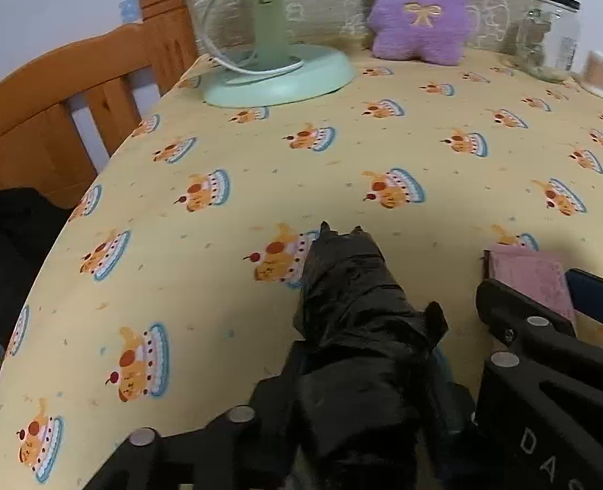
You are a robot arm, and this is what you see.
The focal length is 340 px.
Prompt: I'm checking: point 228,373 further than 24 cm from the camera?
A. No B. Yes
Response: A. No

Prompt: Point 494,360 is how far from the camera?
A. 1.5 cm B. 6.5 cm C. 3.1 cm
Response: B. 6.5 cm

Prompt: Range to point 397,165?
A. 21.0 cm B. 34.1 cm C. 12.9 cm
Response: A. 21.0 cm

